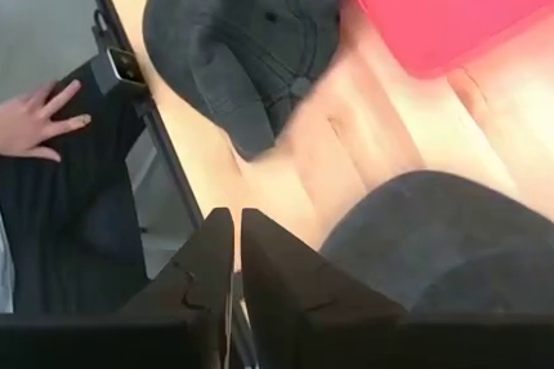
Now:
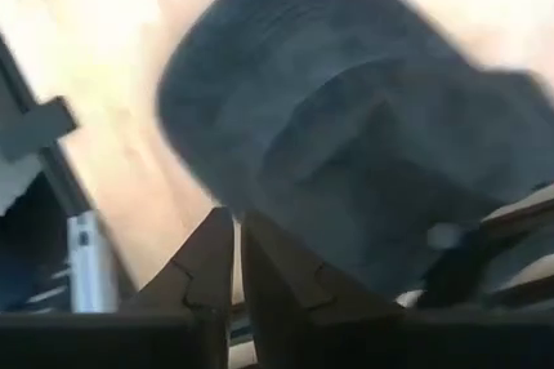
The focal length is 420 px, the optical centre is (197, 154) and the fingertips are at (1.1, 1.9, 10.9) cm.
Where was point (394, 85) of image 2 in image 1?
[509, 276]
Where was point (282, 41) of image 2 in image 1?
[405, 239]
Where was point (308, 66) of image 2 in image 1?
[429, 258]
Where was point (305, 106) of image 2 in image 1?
[431, 289]
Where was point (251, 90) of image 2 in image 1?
[383, 275]
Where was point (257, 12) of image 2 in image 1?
[384, 216]
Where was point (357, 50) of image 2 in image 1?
[473, 246]
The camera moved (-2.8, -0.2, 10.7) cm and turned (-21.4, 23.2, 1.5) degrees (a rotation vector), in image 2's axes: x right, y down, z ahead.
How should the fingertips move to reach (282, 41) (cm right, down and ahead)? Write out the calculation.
Match in image 1: (405, 239)
Lens distortion: small
With the camera's turn undone = (405, 239) rotated by (21.4, -23.2, -1.5) degrees = (218, 75)
Disparity in x = 218 - 282 = -64 px
Pixels from centre = 218 - 197 = 21 px
Depth = (focal length × move right - pixels from centre × move ahead) / disparity = (420 × (-2.8) - 21 × 10.7) / (-64) = (-1176 - 224.7) / (-64) = -1400.7 / (-64) = 21.9 cm
Right of the camera = (x - centre x) × depth / focal length = (282 - 197) × 21.9 / 420 = 4.4 cm
Down from the camera = (y - centre y) × depth / focal length = (41 - 154) × 21.9 / 420 = -5.9 cm
Offset = (right, down, depth) - fingertips = (4.4, -5.9, 21.9) - (1.1, 1.9, 10.9) = (3.3, -7.8, 11.0) cm
Between the fingers? no
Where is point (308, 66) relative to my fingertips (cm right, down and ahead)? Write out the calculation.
Match in image 1: (429, 258)
Lens distortion: small
With the camera's turn undone = (429, 258) rotated by (21.4, -23.2, -1.5) degrees = (236, 91)
Disparity in x = 236 - 308 = -72 px
Pixels from centre = 236 - 197 = 39 px
Depth = (focal length × move right - pixels from centre × move ahead) / disparity = (420 × (-2.8) - 39 × 10.7) / (-72) = (-1176 - 417.3) / (-72) = -1593.3 / (-72) = 22.1 cm
Right of the camera = (x - centre x) × depth / focal length = (308 - 197) × 22.1 / 420 = 5.8 cm
Down from the camera = (y - centre y) × depth / focal length = (66 - 154) × 22.1 / 420 = -4.6 cm
Offset = (right, down, depth) - fingertips = (5.8, -4.6, 22.1) - (1.1, 1.9, 10.9) = (4.7, -6.5, 11.2) cm
Between the fingers? no
